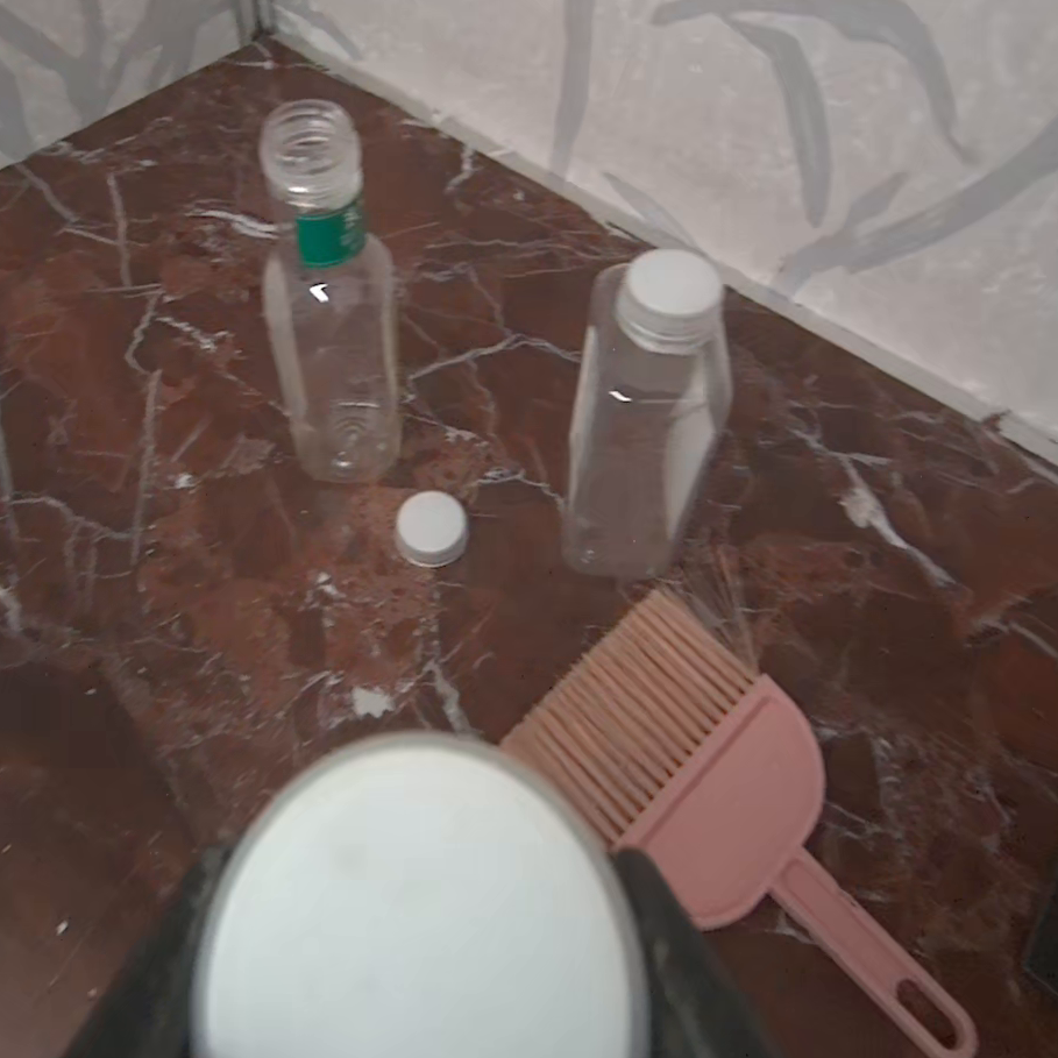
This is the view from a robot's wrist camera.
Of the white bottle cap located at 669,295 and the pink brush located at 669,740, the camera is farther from the pink brush.
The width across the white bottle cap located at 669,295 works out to 4 cm.
